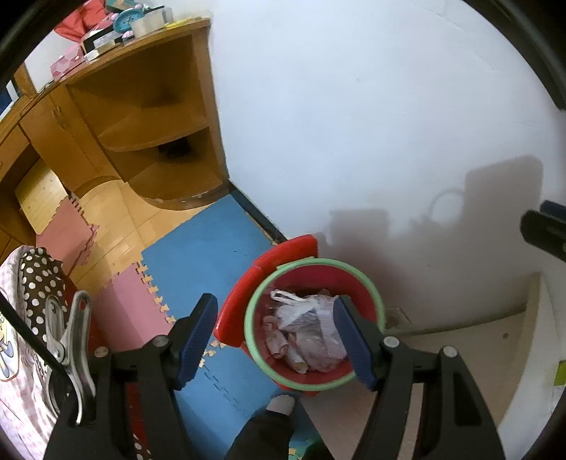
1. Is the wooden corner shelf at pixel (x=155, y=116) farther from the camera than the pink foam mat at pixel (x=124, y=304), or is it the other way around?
the pink foam mat
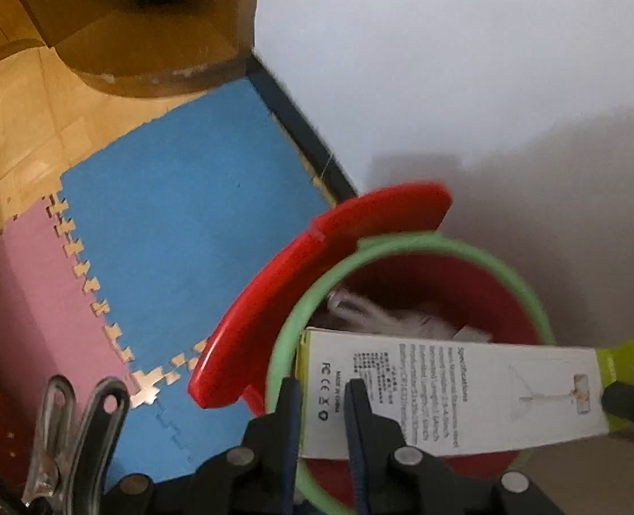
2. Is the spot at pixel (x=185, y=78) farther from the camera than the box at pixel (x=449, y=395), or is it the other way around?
the spot at pixel (x=185, y=78)
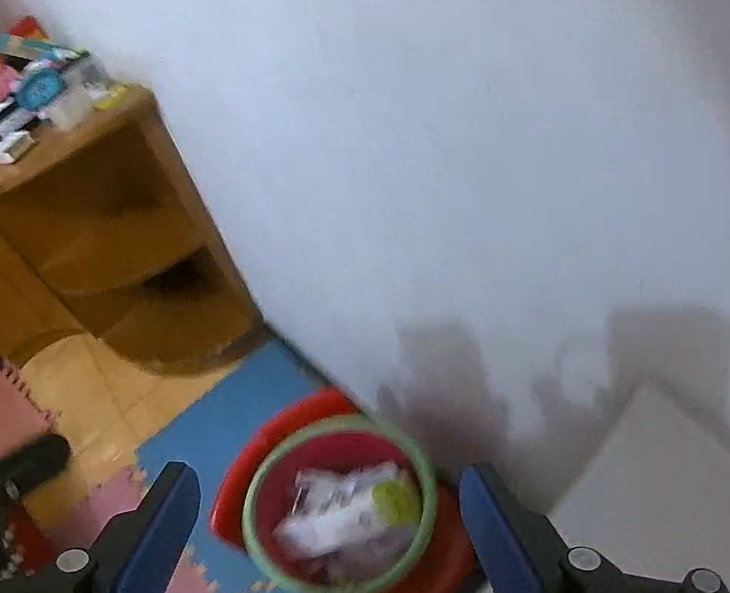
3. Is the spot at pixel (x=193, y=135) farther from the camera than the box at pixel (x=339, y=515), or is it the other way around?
the spot at pixel (x=193, y=135)
